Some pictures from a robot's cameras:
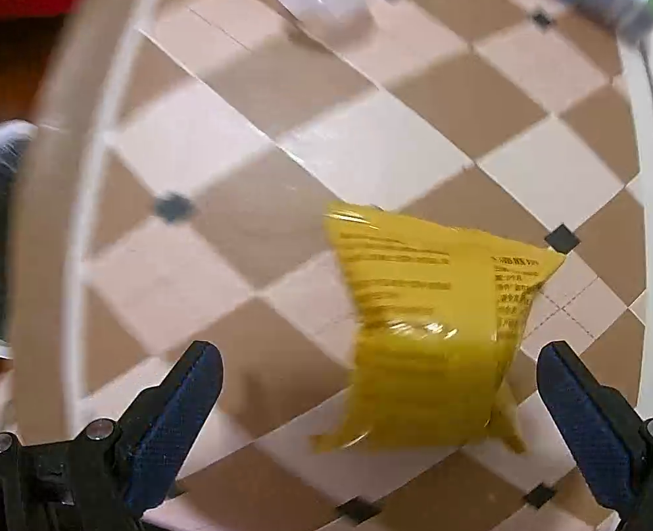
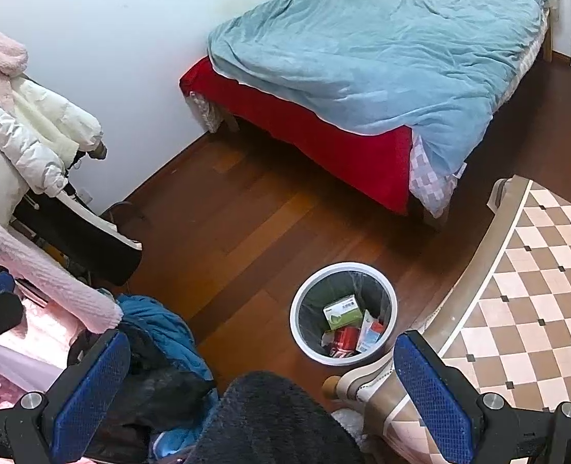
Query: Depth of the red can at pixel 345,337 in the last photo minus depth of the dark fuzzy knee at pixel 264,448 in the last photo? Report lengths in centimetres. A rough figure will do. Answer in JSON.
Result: {"estimate_cm": 44}
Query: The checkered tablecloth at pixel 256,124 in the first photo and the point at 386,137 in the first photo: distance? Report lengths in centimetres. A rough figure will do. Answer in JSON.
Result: {"estimate_cm": 5}
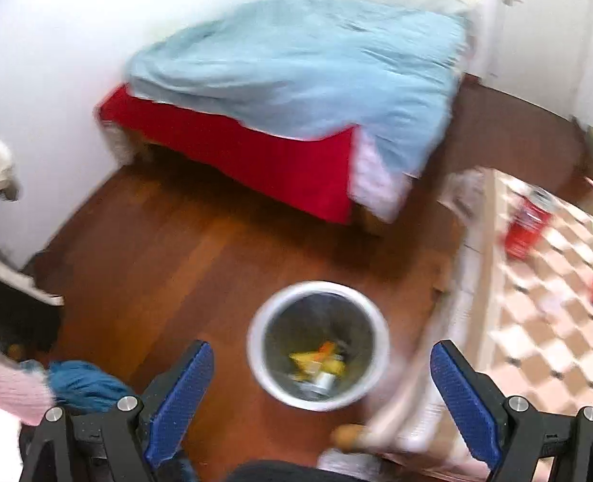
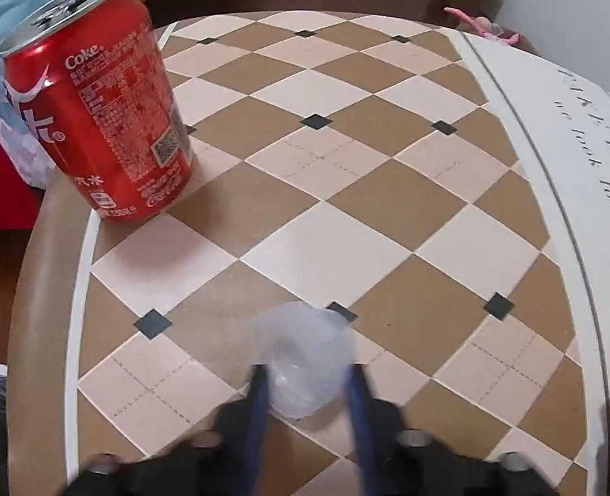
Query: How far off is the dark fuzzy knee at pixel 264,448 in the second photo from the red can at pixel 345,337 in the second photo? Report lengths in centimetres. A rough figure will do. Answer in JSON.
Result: {"estimate_cm": 47}
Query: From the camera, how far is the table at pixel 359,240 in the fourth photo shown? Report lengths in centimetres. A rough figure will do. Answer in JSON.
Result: {"estimate_cm": 16}
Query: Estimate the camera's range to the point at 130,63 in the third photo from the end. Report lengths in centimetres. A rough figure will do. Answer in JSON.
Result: {"estimate_cm": 141}
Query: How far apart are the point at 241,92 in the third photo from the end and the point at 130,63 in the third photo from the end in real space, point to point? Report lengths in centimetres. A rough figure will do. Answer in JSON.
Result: {"estimate_cm": 69}
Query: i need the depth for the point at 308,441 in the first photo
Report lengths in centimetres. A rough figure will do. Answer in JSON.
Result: {"estimate_cm": 15}
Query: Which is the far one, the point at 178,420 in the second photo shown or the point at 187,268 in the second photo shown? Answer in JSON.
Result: {"estimate": "point at 187,268 in the second photo shown"}
